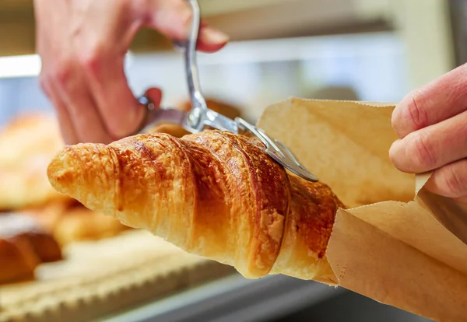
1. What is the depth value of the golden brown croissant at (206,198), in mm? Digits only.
418
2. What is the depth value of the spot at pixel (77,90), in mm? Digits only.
585
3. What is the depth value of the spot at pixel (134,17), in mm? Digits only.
577
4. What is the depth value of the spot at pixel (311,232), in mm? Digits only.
439
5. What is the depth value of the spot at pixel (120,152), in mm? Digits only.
409
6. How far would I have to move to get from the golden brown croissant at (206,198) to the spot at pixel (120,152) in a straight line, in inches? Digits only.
1.8
